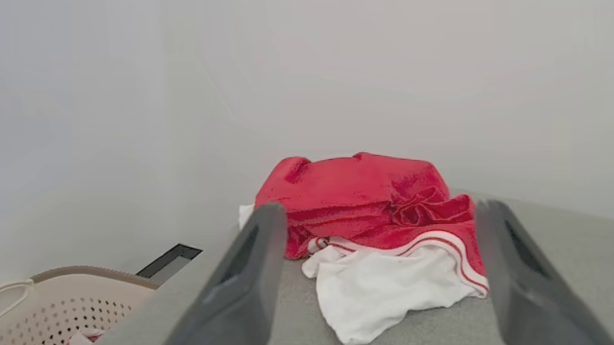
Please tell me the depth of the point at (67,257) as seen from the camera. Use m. Around 0.827 meters.
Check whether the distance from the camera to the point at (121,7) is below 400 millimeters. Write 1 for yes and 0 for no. 0
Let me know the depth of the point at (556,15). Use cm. Around 56.7 centimeters.
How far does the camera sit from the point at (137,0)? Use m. Around 0.829 meters.
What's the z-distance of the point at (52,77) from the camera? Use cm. Around 72.9 centimeters.
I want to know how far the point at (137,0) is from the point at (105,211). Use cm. Around 35.9 centimeters.
